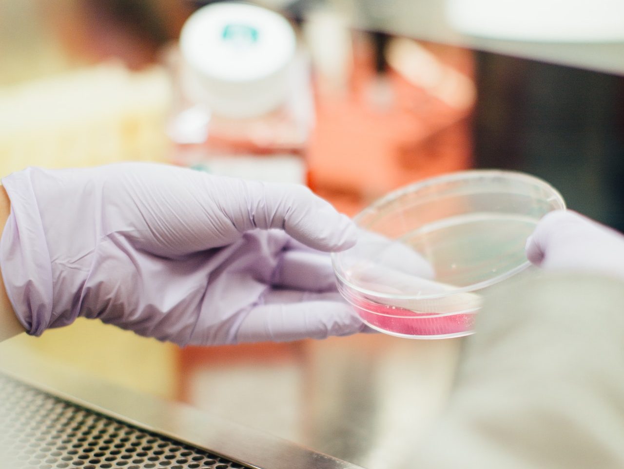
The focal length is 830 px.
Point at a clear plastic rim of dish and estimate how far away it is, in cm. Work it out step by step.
Pixel: (434, 182)
Endpoints: (336, 276), (550, 184)
Size in pixels = sqrt((550 - 336)**2 + (276 - 184)**2) = 233 px
True size ~ 9.7 cm
Depth = focal length * true size / size in pixels = 830 * 9.7 / 233 = 34.6 cm
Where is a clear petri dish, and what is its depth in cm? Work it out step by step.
Pixel: (440, 250)
Endpoints: (352, 305), (549, 185)
Size in pixels = sqrt((549 - 352)**2 + (305 - 185)**2) = 231 px
True size ~ 9.7 cm
Depth = focal length * true size / size in pixels = 830 * 9.7 / 231 = 34.9 cm
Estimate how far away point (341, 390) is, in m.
0.376
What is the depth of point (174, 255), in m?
0.326
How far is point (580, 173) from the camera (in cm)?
43.2
